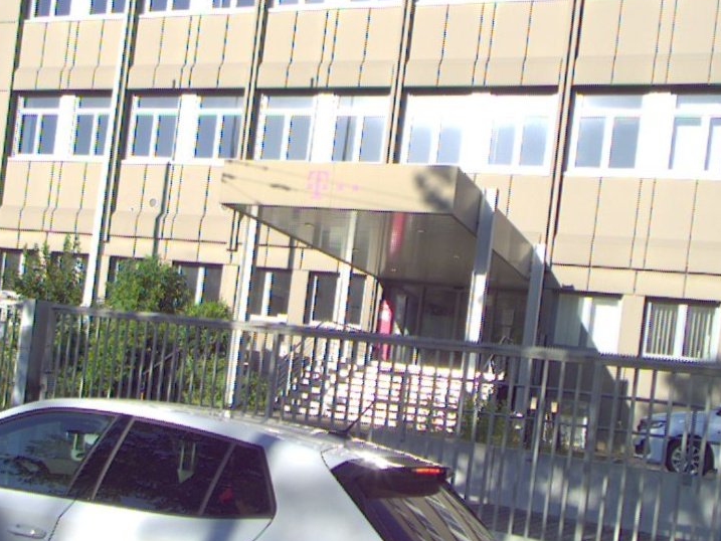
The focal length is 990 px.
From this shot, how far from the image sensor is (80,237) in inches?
1274

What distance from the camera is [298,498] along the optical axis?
3875 millimetres

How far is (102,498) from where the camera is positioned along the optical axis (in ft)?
13.7

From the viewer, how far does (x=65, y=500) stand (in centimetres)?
417

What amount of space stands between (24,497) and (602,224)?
24.2m

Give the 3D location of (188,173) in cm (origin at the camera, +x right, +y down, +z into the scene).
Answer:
(-548, -293, 3150)

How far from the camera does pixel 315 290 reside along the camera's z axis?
2979 centimetres

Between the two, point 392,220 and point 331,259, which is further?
point 331,259

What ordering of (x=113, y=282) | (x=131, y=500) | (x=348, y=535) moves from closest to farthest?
1. (x=348, y=535)
2. (x=131, y=500)
3. (x=113, y=282)

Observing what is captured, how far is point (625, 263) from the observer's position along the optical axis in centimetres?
2665

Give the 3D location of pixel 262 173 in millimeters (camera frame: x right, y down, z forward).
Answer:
(-1927, -1787, 19393)

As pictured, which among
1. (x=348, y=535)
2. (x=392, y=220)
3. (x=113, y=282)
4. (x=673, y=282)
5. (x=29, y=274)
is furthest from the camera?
(x=113, y=282)

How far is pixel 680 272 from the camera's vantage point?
26194 mm

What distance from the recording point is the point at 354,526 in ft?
12.3

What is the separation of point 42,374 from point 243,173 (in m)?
8.46

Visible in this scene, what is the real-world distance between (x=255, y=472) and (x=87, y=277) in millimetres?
25941

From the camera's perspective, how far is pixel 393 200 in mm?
18420

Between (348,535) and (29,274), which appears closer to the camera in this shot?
(348,535)

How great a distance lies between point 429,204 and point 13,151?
20958mm

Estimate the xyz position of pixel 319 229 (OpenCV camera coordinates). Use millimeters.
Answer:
(-922, -823, 21362)

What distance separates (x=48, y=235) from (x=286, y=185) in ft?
53.9

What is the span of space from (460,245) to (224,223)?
36.9 feet

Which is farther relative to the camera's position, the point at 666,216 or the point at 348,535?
the point at 666,216
